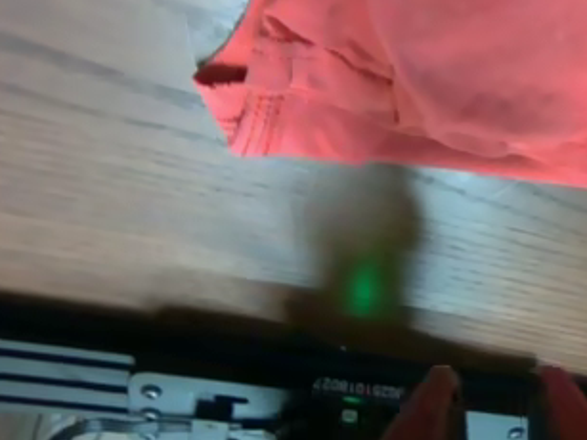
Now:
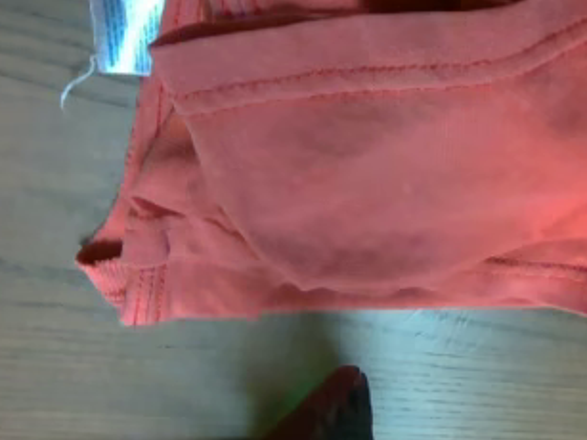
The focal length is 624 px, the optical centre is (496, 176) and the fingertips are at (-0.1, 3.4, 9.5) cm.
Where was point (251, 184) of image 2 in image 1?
[412, 4]
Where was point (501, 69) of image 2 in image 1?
out of view
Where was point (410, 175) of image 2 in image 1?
[572, 18]
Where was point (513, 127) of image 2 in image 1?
out of view
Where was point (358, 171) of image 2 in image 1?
[524, 5]
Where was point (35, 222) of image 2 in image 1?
[155, 35]
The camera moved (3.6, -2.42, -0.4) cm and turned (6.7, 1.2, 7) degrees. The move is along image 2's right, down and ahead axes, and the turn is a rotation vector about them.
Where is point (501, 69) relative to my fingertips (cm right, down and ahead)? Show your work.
Same point in image 1: out of view, so can't triangulate
Depth ≈ 17.5 cm
Right of the camera = (x - centre x) * depth / focal length = (501 - 496) * 17.5 / 624 = 0.1 cm
Down from the camera = (y - centre y) * depth / focal length = (69 - 176) * 17.5 / 624 = -3.0 cm
Offset = (right, down, depth) - fingertips = (0.1, -3.0, 17.5) - (-0.1, 3.4, 9.5) = (0.2, -6.4, 8.0) cm
Between the fingers? no
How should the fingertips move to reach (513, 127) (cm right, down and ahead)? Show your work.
Same point in image 1: out of view, so can't triangulate
Depth ≈ 18.2 cm
Right of the camera = (x - centre x) * depth / focal length = (513 - 496) * 18.2 / 624 = 0.5 cm
Down from the camera = (y - centre y) * depth / focal length = (127 - 176) * 18.2 / 624 = -1.4 cm
Offset = (right, down, depth) - fingertips = (0.5, -1.4, 18.2) - (-0.1, 3.4, 9.5) = (0.6, -4.8, 8.7) cm
Between the fingers? no
